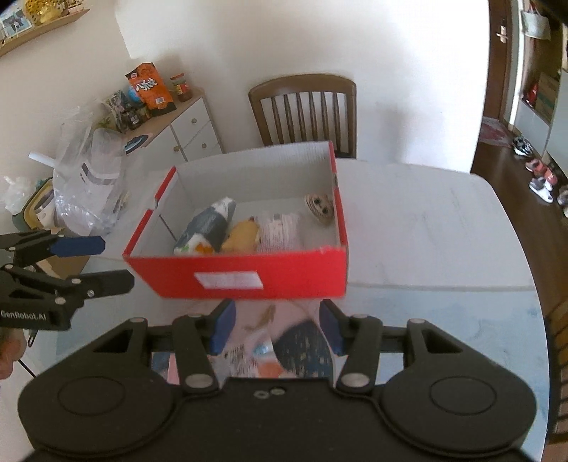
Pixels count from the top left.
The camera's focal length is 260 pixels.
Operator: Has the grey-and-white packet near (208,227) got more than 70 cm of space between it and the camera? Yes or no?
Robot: no
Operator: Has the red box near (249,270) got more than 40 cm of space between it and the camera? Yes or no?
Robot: no
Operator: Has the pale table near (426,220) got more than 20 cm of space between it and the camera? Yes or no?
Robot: yes
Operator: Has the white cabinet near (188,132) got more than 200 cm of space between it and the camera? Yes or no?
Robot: no
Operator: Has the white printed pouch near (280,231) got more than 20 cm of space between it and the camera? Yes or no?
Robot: yes
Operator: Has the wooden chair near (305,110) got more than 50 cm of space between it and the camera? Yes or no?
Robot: yes
